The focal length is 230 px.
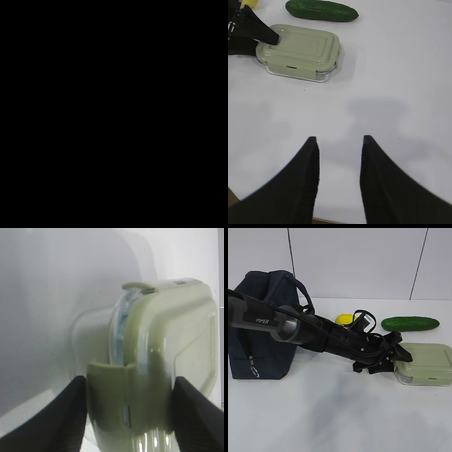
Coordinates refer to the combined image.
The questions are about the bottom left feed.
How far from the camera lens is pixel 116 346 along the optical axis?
0.097 m

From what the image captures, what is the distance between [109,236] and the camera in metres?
0.169

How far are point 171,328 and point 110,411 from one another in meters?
0.047

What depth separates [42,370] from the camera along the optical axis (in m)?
0.127

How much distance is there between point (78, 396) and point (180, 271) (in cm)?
24.6

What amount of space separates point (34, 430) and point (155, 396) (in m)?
0.050

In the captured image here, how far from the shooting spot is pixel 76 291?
0.474 ft

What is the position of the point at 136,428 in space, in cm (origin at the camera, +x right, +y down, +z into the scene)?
(1.0, 3.7, 9.7)

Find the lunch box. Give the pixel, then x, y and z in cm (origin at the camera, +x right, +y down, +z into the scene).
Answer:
(163,359), at (2.3, 0.9, 10.1)

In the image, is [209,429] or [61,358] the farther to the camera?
[61,358]

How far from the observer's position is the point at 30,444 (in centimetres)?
6.6

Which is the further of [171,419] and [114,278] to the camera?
[114,278]

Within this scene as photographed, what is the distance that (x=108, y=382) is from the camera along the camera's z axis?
96mm

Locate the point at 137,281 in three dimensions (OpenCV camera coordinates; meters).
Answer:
(0.023, -0.053, 0.204)

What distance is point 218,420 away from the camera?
0.250 feet

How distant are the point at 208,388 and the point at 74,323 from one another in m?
0.112

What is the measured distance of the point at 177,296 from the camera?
125 mm

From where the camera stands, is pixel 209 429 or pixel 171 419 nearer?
pixel 209 429
